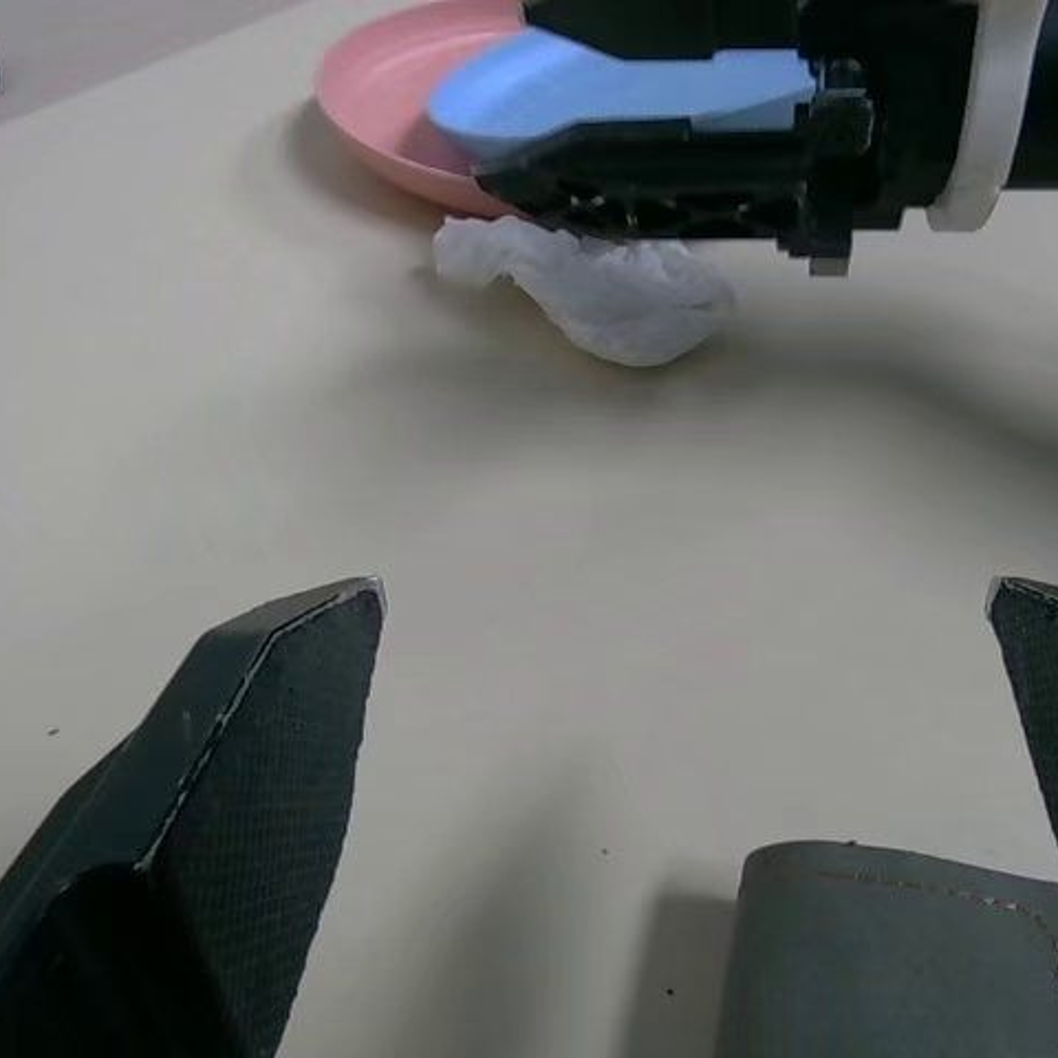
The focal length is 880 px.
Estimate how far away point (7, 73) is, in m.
0.44
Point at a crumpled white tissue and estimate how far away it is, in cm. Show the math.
Position in the image: (596, 281)
Opposite edges: (434, 269), (728, 316)
Apparent span = √((728 - 434)² + (316 - 269)²) = 298 px
Actual span ≈ 10.3 cm
Distance = focal length · actual span / apparent span = 880 · 10.3 / 298 = 30.4 cm
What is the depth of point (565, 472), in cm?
24.4
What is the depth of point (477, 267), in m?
0.29
